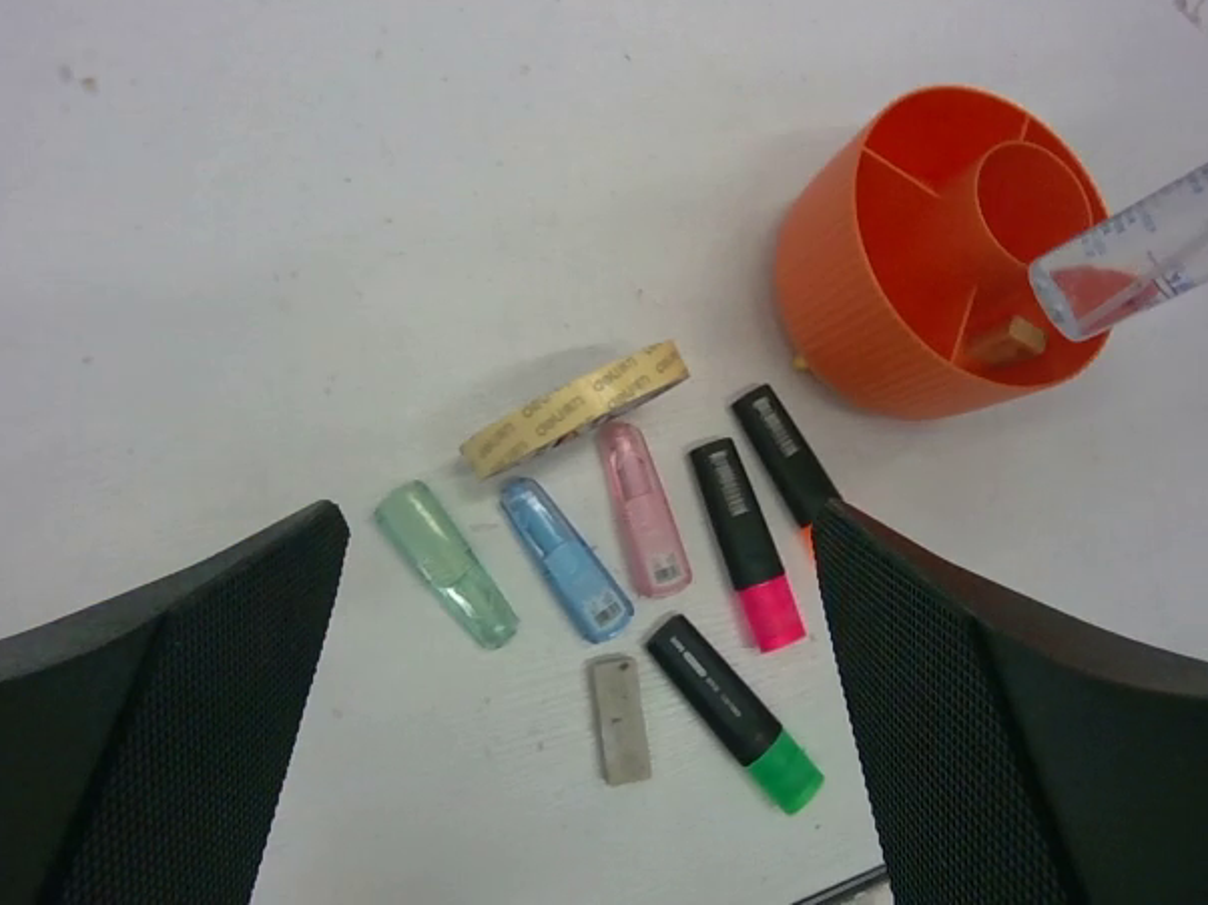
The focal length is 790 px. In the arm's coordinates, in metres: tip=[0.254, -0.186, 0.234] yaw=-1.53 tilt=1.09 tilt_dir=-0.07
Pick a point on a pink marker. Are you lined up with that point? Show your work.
Pink marker: at (651, 538)
Where the gripper would land, going straight down: (483, 595)
Gap right in the image ≈ 0.079 m
Gap up in the image ≈ 0.027 m
Image right, in the arm's axes = (cos(yaw), sin(yaw)) = (cos(-1.53), sin(-1.53)) = (0.041, -0.999)
Image up, in the arm's axes = (-sin(yaw), cos(yaw)) = (0.999, 0.041)
Move = gap right × image right + gap up × image up = 0.079 × (0.041, -0.999) + 0.027 × (0.999, 0.041) = (0.030, -0.078) m
Goal = tip + move = (0.254, -0.186) + (0.030, -0.078) = (0.284, -0.264) m
Distance to move = √(0.030² + (-0.078)²) = 0.084 m
Lined up (within 0.02 m)? 0.084 ≥ 0.02, so no
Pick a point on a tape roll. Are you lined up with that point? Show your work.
Tape roll: at (629, 382)
Where the gripper would land, going straight down: (483, 595)
Gap right in the image ≈ 0.051 m
Gap up in the image ≈ 0.084 m
Image right, in the arm's axes = (cos(yaw), sin(yaw)) = (cos(-1.53), sin(-1.53)) = (0.041, -0.999)
Image up, in the arm's axes = (-sin(yaw), cos(yaw)) = (0.999, 0.041)
Move = gap right × image right + gap up × image up = 0.051 × (0.041, -0.999) + 0.084 × (0.999, 0.041) = (0.086, -0.048) m
Goal = tip + move = (0.254, -0.186) + (0.086, -0.048) = (0.340, -0.234) m
Distance to move = √(0.086² + (-0.048)²) = 0.098 m
Lined up (within 0.02 m)? 0.098 ≥ 0.02, so no
